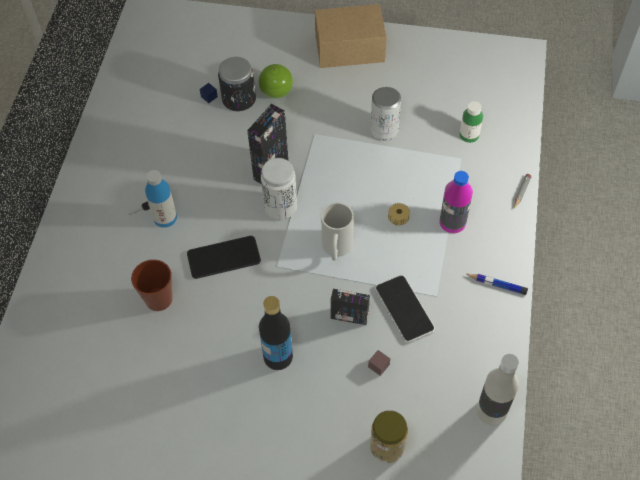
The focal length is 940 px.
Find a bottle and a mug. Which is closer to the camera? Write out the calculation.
Bottle: at (275, 335), depth ≈ 177.3 cm
Mug: at (337, 237), depth ≈ 195.5 cm
Compare the depths: 177.3 < 195.5
Closer to the camera: bottle
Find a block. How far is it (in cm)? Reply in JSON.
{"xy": [208, 93], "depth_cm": 224.8}
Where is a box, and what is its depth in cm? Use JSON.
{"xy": [267, 139], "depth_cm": 201.7}
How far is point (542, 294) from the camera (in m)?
2.672
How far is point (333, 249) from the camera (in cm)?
194.9
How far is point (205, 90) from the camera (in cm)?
225.3
